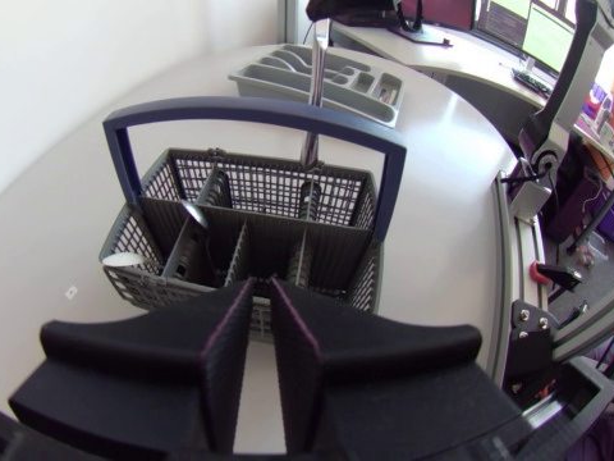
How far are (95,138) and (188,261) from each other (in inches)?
18.52

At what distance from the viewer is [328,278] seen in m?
0.288

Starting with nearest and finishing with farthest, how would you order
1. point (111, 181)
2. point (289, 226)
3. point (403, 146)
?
point (403, 146) → point (289, 226) → point (111, 181)

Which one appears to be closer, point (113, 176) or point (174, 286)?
point (174, 286)

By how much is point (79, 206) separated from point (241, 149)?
0.293 meters

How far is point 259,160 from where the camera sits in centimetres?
27.7

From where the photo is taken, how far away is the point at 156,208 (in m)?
0.235

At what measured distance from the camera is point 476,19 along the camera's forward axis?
1.105 meters

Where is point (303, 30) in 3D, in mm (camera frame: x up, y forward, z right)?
(976, 1184, 21)

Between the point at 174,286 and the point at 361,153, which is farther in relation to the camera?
the point at 361,153

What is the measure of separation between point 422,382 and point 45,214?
0.545m

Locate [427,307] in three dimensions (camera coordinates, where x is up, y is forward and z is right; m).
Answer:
(-0.094, 0.324, 0.149)

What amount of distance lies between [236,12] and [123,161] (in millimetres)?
1040

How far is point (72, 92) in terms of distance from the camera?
44.7 centimetres

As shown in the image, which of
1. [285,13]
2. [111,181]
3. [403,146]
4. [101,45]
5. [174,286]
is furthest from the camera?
[285,13]

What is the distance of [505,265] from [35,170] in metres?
0.866

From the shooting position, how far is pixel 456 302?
330 mm

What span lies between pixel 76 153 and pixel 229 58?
549 millimetres

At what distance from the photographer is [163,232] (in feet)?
0.836

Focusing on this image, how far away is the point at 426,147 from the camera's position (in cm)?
52.5

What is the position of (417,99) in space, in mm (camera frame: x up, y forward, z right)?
(331, 667, 301)

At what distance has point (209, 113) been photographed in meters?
0.157
